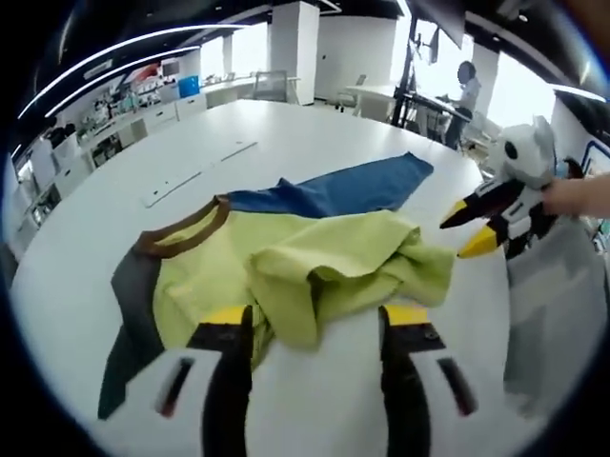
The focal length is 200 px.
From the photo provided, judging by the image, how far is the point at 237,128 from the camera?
53.1cm

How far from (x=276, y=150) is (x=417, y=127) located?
206.2 cm

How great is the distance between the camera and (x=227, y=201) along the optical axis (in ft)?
0.882

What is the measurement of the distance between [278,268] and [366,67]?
5180mm

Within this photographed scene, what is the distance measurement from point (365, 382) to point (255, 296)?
122 mm

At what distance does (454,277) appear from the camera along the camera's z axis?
0.682 feet

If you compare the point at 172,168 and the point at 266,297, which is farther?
the point at 172,168

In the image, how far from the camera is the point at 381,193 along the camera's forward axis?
31.6cm

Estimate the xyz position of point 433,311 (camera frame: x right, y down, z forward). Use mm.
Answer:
(130, 96, 177)

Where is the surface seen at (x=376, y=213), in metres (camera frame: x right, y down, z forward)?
(0.073, -0.012, 0.229)

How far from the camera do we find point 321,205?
0.275 meters

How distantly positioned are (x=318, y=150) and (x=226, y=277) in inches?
13.43

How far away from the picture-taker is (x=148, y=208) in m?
0.265

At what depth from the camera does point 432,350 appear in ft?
0.202

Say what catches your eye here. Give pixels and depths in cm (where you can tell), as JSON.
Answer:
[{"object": "brown collar", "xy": [223, 211], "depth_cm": 25.5}, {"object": "large white round table", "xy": [285, 142], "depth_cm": 45.1}, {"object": "person", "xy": [467, 90]}]

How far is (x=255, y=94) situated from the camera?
7.747ft

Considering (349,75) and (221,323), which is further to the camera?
(349,75)

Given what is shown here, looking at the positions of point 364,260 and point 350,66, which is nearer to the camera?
point 364,260
